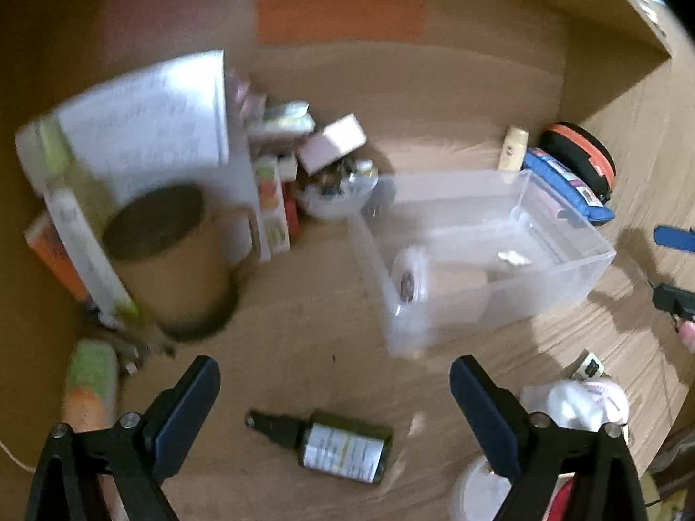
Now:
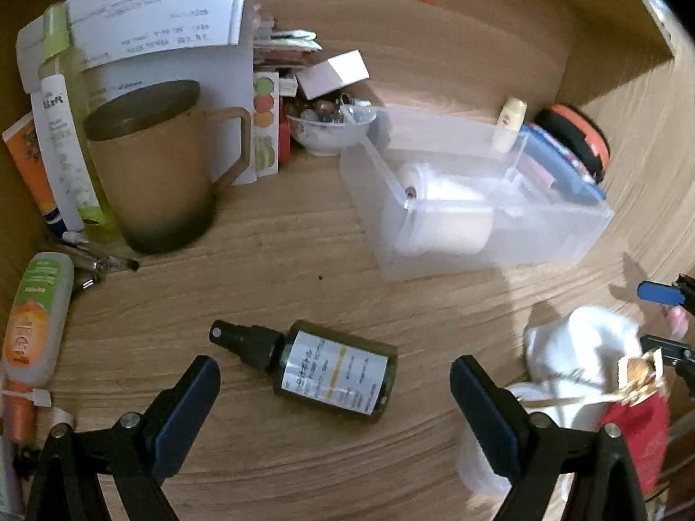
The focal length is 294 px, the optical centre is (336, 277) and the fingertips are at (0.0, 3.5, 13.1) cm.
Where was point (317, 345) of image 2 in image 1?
[328, 434]
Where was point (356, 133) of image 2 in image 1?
[357, 204]
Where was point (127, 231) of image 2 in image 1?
[159, 322]
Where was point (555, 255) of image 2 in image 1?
[557, 302]
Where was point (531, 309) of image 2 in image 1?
[530, 363]
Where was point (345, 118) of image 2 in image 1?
[345, 194]
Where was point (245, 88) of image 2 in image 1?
[246, 184]
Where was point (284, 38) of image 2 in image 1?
[277, 120]
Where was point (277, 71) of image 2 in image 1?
[275, 157]
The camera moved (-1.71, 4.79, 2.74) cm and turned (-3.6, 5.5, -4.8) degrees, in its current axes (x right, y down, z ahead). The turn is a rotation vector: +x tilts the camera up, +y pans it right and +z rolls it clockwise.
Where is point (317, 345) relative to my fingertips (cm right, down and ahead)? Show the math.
Match in image 1: (328, 434)
Lens distortion: too large to triangulate
Depth by eye ≈ 12.5 cm
Right of the camera = (x - centre x) · depth / focal length = (317 - 336) · 12.5 / 294 = -0.8 cm
Down from the camera = (y - centre y) · depth / focal length = (345 - 277) · 12.5 / 294 = 2.9 cm
From the fingertips = (right, down, depth) - fingertips = (-0.8, 2.9, 12.5) - (0.0, 3.5, 13.1) = (-0.8, -0.6, -0.6) cm
Would the fingertips close on that exact spot? yes
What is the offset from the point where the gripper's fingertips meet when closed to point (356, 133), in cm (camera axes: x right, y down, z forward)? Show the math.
Match in image 1: (357, 204)
Lens distortion: too large to triangulate
Depth by eye ≈ 20.6 cm
Right of the camera ≈ 1.5 cm
Down from the camera ≈ -11.1 cm
From the fingertips = (right, down, depth) - fingertips = (1.5, -11.1, 20.6) - (0.0, 3.5, 13.1) = (1.5, -14.6, 7.5) cm
Would the fingertips close on that exact spot? no
